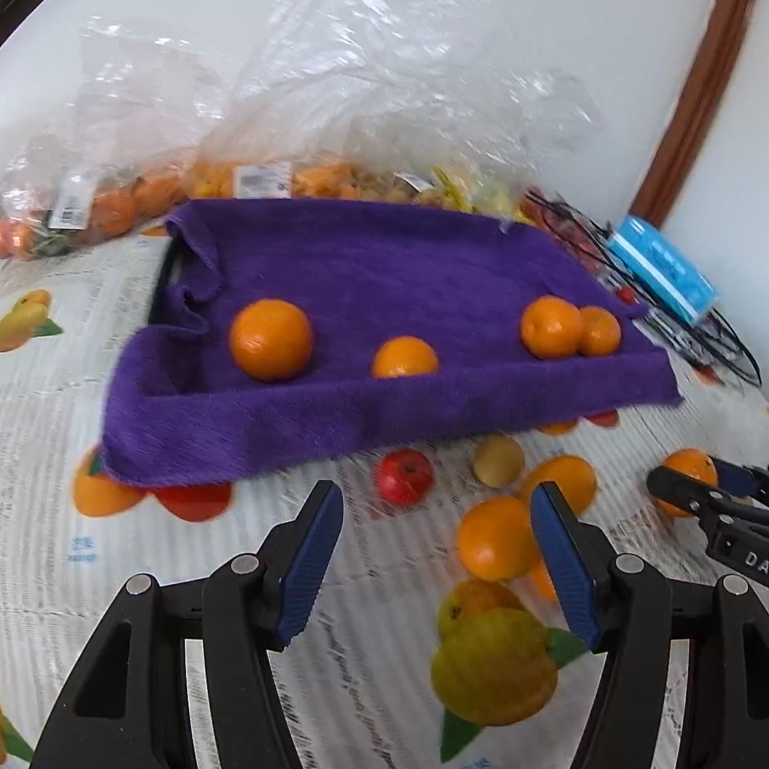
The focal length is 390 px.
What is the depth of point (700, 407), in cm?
30.3
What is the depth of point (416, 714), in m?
0.099
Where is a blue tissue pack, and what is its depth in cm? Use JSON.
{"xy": [636, 244], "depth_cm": 42.1}
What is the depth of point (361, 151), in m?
0.316
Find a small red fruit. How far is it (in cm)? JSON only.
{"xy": [403, 476], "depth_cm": 15.2}
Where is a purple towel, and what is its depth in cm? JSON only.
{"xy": [372, 272], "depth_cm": 27.5}
